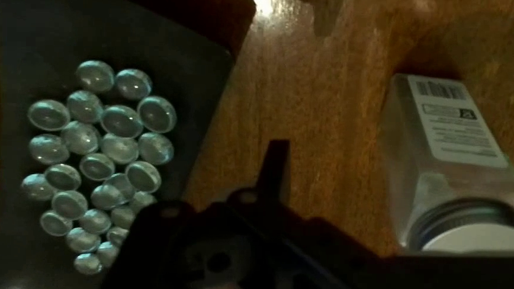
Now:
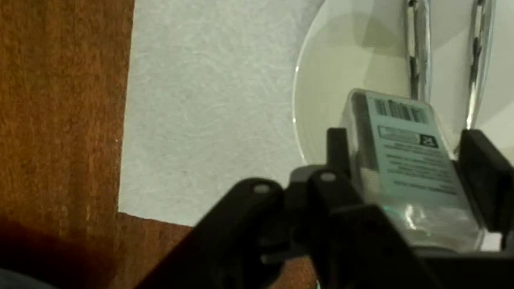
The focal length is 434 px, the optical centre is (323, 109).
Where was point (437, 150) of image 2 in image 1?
moved
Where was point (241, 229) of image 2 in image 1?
on the gripper
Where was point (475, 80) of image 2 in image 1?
out of view
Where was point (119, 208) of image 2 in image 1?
out of view
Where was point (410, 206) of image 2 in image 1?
moved
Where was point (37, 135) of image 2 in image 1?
out of view
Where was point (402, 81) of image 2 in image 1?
out of view
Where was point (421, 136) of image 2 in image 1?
moved
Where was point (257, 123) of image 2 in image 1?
out of view
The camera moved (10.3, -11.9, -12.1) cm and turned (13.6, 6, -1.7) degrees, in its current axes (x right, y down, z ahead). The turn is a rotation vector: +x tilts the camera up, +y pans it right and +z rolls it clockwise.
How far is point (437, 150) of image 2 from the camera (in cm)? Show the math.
In image 1: it moved, so can't triangulate
Depth by eye ~ 16.7 cm
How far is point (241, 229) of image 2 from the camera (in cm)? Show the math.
In image 1: it moves with the camera, so can't triangulate
Depth by eye ~ 10.1 cm
